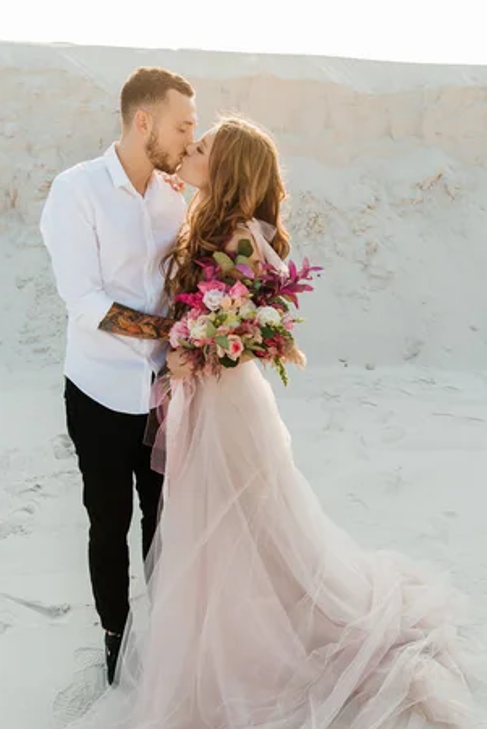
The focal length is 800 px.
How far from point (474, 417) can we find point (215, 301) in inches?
151

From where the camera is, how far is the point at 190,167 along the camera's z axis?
2.45 m

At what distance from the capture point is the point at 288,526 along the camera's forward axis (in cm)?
256

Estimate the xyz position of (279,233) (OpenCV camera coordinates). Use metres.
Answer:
(0.11, -0.41, 2.51)

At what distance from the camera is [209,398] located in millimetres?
2461

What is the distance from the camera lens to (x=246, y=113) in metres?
8.15

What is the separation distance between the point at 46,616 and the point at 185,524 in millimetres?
983

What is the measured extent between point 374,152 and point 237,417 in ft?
20.9

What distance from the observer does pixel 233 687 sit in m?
2.39

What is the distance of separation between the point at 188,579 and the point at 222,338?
0.77 meters

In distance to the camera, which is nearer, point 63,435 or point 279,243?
point 279,243

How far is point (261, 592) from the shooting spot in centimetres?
249

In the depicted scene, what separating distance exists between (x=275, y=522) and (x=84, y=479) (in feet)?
2.14

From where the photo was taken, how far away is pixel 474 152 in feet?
27.5

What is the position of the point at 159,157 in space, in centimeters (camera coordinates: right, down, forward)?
(-26, -63, 246)

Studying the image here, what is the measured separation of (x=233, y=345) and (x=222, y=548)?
26.2 inches

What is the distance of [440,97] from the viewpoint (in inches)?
329

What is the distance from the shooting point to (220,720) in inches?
92.5

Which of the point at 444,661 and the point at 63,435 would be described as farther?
the point at 63,435

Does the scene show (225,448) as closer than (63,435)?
Yes

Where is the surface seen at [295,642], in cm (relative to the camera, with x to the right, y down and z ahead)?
(16, 89, 249)
